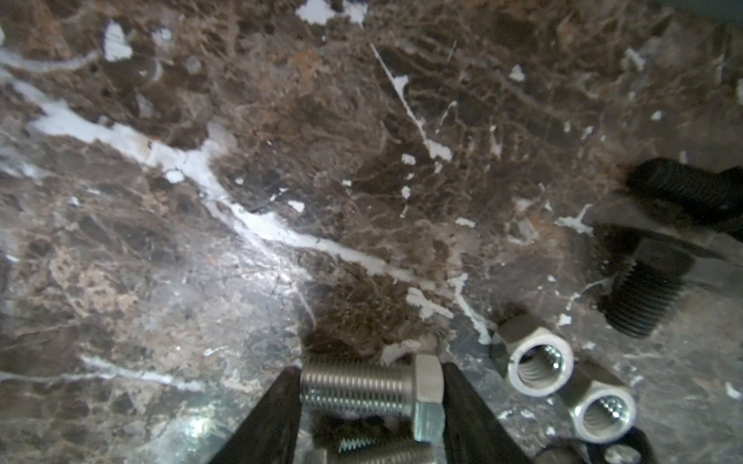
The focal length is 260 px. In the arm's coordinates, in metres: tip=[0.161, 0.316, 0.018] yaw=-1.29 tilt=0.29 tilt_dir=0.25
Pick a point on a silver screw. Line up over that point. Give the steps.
Silver screw: at (349, 387)
Going straight down, the gripper lands at: (371, 379)
Error right in the picture ≈ -0.008 m
Error up in the picture ≈ 0.001 m
Picture right, in the arm's axes = (cos(yaw), sin(yaw)) = (cos(-1.29), sin(-1.29)) = (0.277, -0.961)
Picture up, in the arm's axes = (-sin(yaw), cos(yaw)) = (0.961, 0.277)
Move = error right · picture right + error up · picture up = -0.008 · (0.277, -0.961) + 0.001 · (0.961, 0.277) = (-0.001, 0.008) m
New position = tip + move = (0.161, 0.316) + (-0.001, 0.008) = (0.160, 0.324) m
Distance to move = √((-0.001)² + 0.008²) = 0.008 m
Lined up before moving (within 0.02 m)? 0.008 < 0.02, so yes
